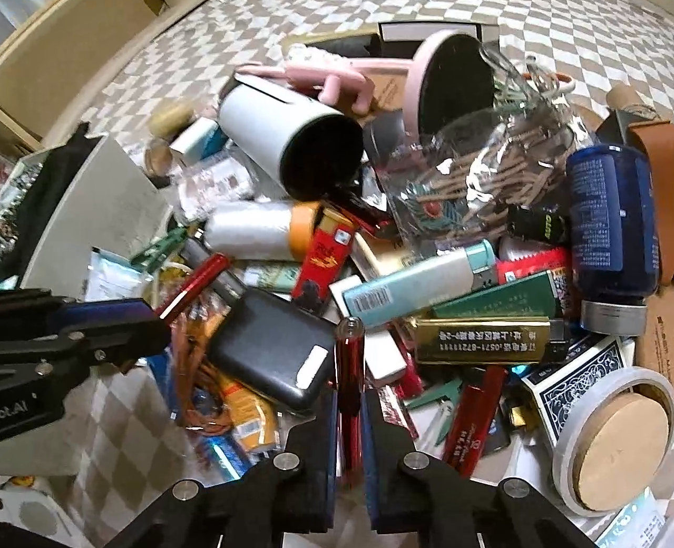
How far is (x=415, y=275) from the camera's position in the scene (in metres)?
0.155

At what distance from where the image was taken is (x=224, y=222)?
0.221m

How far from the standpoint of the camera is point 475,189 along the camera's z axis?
0.517ft

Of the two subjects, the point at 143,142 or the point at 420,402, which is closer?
the point at 420,402

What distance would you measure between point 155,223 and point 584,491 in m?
0.395

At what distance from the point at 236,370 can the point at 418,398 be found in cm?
10.6

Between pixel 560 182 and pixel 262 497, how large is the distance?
20.1cm

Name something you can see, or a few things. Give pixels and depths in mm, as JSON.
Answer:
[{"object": "black power bank", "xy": [274, 353], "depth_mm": 177}, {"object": "slimmer red metallic tube", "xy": [349, 374], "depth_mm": 105}]

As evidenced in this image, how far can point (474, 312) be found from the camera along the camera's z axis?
150mm

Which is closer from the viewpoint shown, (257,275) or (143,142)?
(257,275)

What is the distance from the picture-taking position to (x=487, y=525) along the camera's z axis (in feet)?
0.173

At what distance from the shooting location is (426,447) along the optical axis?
0.529 ft

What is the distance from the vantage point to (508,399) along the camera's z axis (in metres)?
0.155

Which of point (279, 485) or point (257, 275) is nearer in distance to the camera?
point (279, 485)

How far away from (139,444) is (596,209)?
0.335m

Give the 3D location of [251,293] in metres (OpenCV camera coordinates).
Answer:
(-0.054, 0.011, 0.200)

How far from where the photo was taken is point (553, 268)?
0.150 metres

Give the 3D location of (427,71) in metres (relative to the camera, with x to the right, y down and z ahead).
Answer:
(0.042, -0.100, 0.132)
